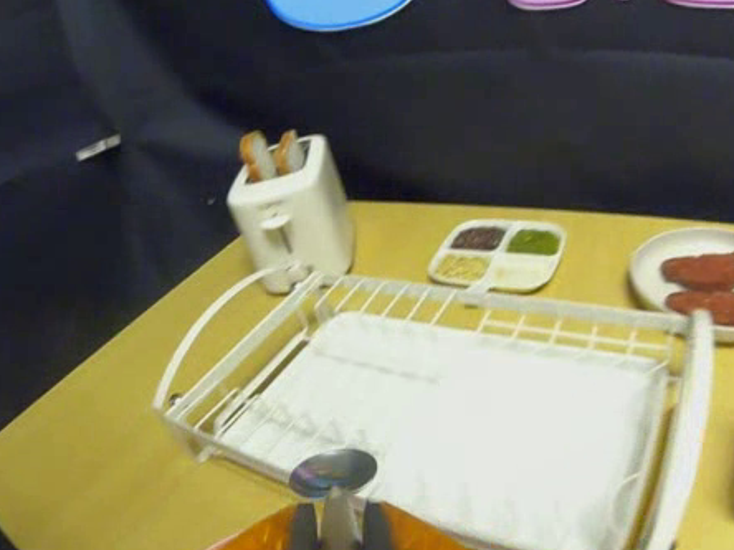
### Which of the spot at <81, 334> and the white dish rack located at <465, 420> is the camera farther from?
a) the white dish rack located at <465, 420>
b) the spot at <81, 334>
b

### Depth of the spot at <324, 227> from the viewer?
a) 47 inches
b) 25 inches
b

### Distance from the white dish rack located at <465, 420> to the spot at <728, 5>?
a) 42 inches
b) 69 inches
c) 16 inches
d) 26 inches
d

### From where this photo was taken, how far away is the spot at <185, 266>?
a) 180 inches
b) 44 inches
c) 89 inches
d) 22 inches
b

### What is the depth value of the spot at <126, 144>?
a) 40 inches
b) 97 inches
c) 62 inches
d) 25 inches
a

